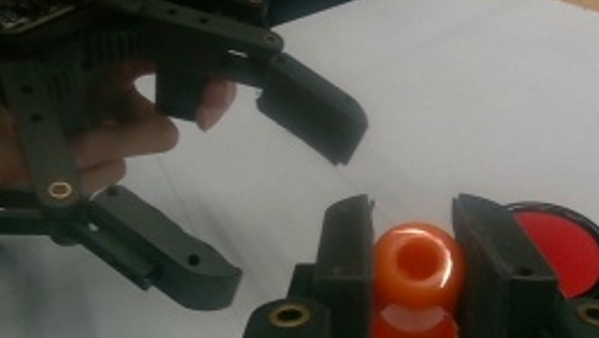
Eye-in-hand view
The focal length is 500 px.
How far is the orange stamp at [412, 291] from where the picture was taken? 0.082 m
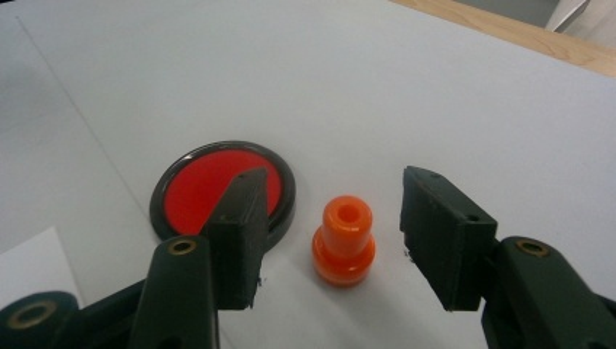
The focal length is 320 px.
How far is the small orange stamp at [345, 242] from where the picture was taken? 0.113 m
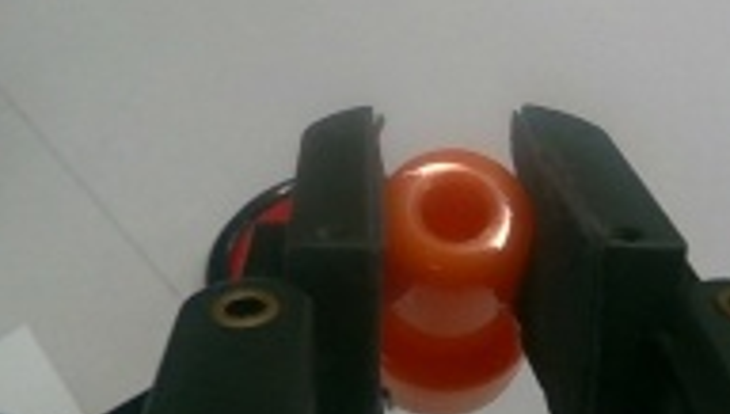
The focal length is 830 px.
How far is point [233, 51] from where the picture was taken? 0.320 m
